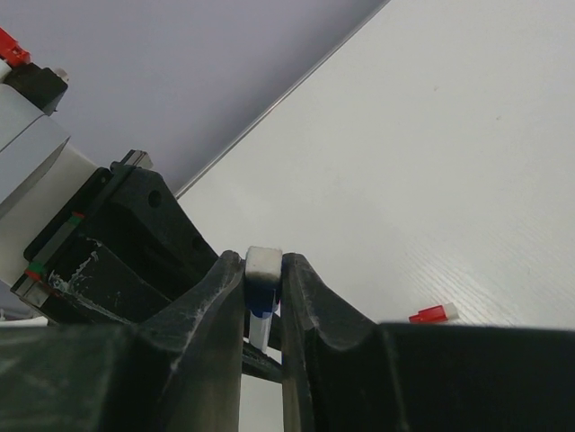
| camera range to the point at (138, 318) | 6.3 inches |
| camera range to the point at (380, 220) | 17.9 inches |
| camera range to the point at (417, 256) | 16.4 inches |
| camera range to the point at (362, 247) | 17.7 inches |
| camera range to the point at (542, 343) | 1.3 inches |
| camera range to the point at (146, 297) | 6.5 inches |
